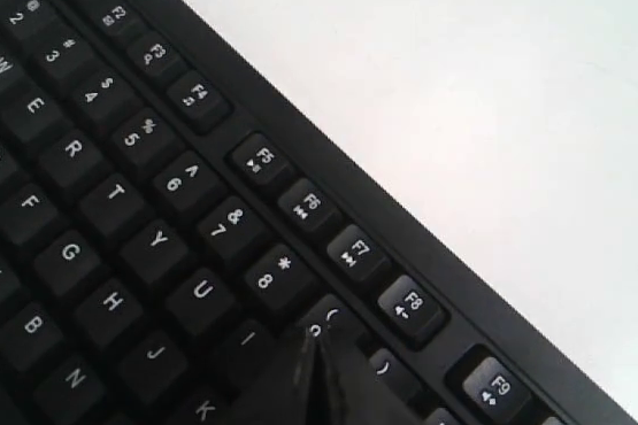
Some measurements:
how much to move the arm left or right and up or down so it lines up with the keyboard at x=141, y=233
Report lengths in centimetres. Answer in a sentence. Getting the TCP in line with the keyboard takes 4.6 cm left and 2.2 cm up.
Question for the scene: gripper goes 3 cm ahead in its facing direction — is the keyboard still beyond it? Yes.
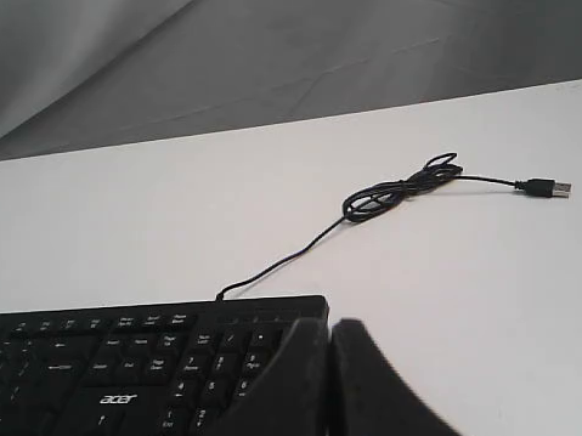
how much to move the arm left or right and up or down so it lines up with the keyboard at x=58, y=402
Report lengths in centimetres. Answer in a sentence. Getting the TCP in line with the keyboard takes 15.3 cm left and 14.7 cm down.
Question for the scene: gripper goes 49 cm ahead in its facing direction — is the keyboard still beyond it? No.
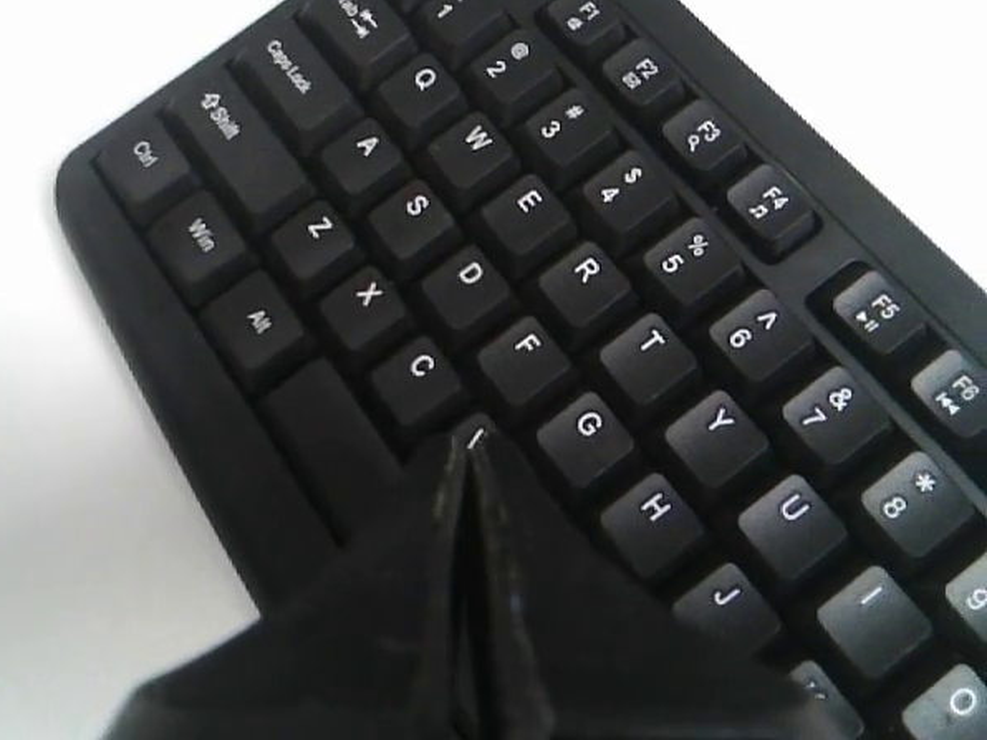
how much to move the arm left or right and up or down so it lines up with the keyboard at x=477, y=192
Report lengths in centimetres. Answer in a sentence. Getting the TCP in line with the keyboard takes 0.4 cm right and 3.7 cm up.
Question for the scene: gripper goes 20 cm ahead in its facing direction — is the keyboard still beyond it? No.
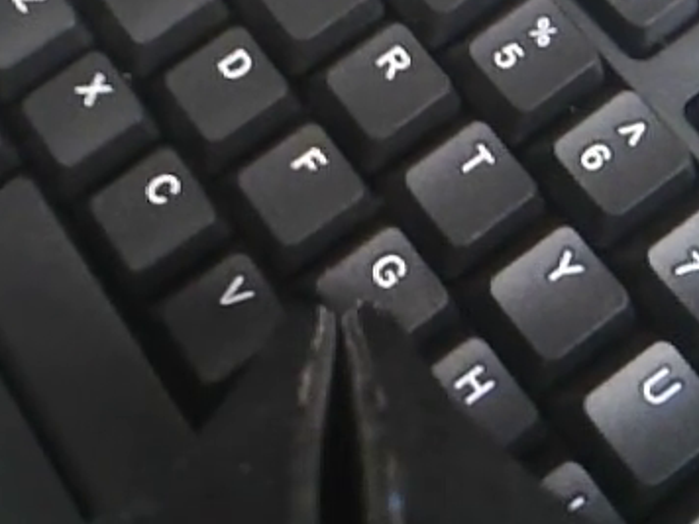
how much to move the arm left or right and up or down so it lines up with the keyboard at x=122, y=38
Report lengths in centimetres. Answer in a sentence. Getting the TCP in line with the keyboard takes 3.1 cm left and 3.9 cm up.
Question for the scene: gripper goes 6.7 cm ahead in its facing direction — is the keyboard still beyond it? No.
